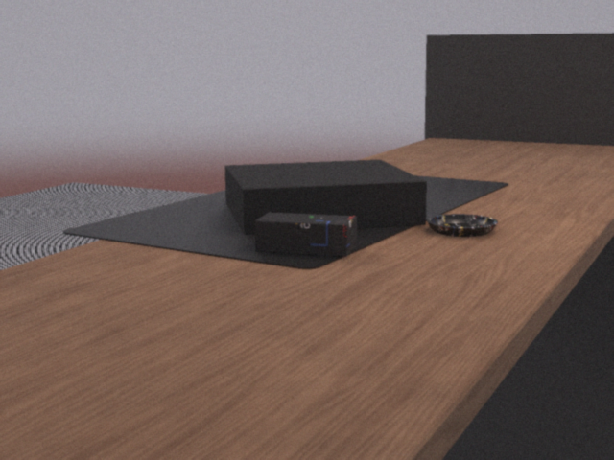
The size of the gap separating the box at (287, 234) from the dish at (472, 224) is 4.4 inches.
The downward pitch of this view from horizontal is 12 degrees.
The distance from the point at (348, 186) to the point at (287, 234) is 5.4 inches.
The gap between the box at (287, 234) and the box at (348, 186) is 1.7 inches.
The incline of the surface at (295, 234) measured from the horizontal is 90 degrees.
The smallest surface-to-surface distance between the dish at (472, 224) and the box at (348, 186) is 0.2 inches.
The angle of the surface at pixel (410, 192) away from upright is 0 degrees.
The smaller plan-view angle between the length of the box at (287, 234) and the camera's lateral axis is 15 degrees.
